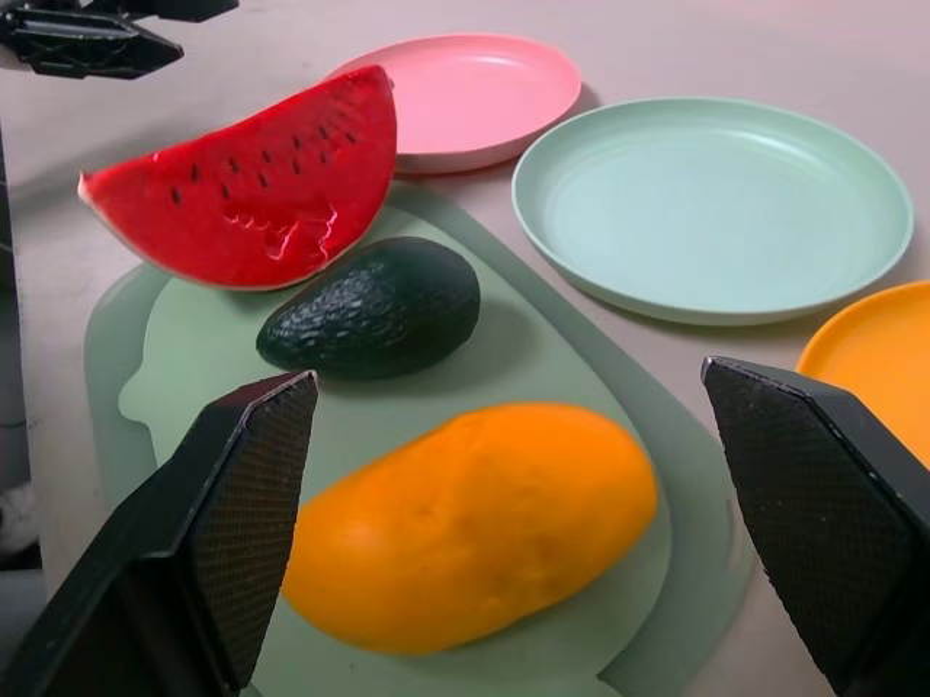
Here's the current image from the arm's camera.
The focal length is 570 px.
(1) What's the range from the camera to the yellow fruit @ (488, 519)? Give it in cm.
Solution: 14.7
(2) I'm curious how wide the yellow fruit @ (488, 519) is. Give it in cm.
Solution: 5.6
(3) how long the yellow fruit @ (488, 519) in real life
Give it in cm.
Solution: 10.5
